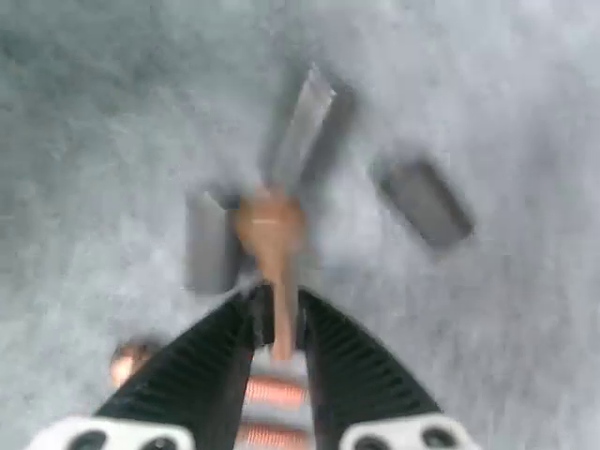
From where the picture was taken, the surface at (9, 411) is about 175 mm away.
When the surface at (185, 97) and the surface at (189, 261) are compared by camera distance, the farther is the surface at (189, 261).
The bolt @ (270, 224) has a depth from the camera of 120 mm.
Checking the surface at (208, 331) against the surface at (346, 181), the farther from the camera turns out to be the surface at (346, 181).
